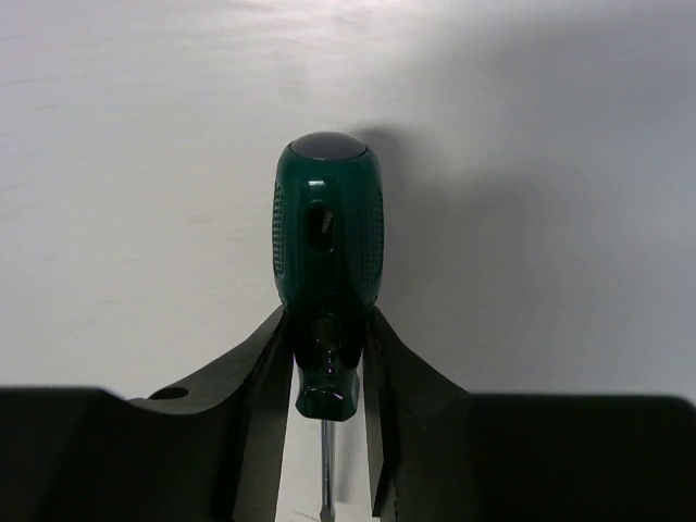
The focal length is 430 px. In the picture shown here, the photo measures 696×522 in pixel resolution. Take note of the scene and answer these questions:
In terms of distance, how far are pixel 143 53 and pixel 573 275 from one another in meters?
0.163

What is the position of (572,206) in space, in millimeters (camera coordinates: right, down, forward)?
(71, -19, 133)

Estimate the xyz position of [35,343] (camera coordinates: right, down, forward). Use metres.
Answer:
(-0.167, 0.040, 0.224)

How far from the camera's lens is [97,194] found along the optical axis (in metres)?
0.171

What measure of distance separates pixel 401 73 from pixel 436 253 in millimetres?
60

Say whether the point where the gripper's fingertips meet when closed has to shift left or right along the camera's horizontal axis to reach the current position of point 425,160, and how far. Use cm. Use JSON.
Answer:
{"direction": "right", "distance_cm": 3.1}

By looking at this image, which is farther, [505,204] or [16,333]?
[16,333]

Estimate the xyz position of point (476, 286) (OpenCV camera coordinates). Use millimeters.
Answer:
(46, 7, 154)

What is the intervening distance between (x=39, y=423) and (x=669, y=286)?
16.7 cm

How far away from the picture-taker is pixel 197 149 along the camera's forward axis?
0.500ft

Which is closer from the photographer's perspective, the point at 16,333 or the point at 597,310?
the point at 597,310

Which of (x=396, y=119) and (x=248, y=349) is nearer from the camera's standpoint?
(x=248, y=349)

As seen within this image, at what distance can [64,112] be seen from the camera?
157 mm

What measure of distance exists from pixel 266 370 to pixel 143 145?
11.1 cm

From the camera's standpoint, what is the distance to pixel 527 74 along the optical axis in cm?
12.0

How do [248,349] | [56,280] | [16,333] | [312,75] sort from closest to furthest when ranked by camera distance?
[248,349]
[312,75]
[56,280]
[16,333]

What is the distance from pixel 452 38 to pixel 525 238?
0.066 m

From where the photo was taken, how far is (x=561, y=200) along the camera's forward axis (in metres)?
0.133

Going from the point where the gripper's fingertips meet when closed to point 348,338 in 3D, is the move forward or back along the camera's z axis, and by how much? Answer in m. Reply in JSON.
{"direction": "back", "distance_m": 0.024}

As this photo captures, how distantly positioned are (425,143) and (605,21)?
5.5 centimetres

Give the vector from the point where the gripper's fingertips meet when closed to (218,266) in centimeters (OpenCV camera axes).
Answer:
(-4.7, -1.7, 2.5)

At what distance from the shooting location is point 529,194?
0.135 metres

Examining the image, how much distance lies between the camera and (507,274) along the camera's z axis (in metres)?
0.149

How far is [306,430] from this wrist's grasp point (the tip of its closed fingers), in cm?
8.9

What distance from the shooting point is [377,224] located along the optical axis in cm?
11.3

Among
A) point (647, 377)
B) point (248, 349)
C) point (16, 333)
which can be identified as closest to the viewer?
point (248, 349)

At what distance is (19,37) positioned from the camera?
14.7 centimetres
